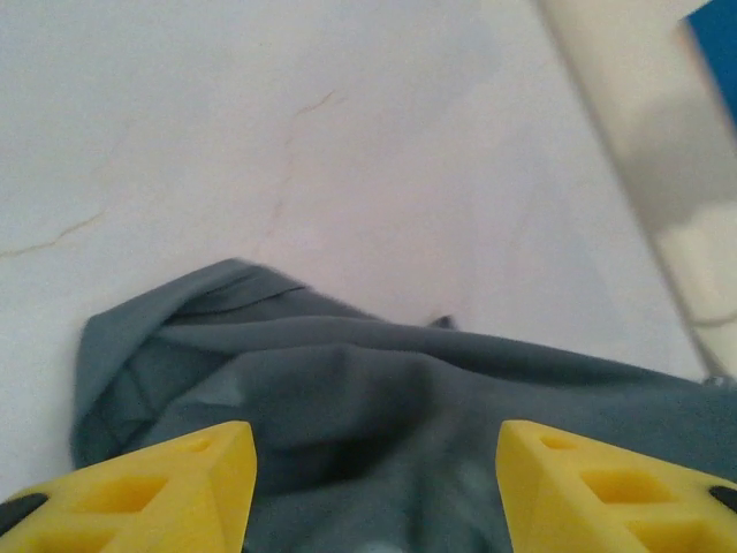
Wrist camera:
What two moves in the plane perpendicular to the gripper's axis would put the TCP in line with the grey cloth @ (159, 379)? left: 12.1 cm; down: 9.1 cm
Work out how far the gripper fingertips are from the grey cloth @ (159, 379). 20.3 cm
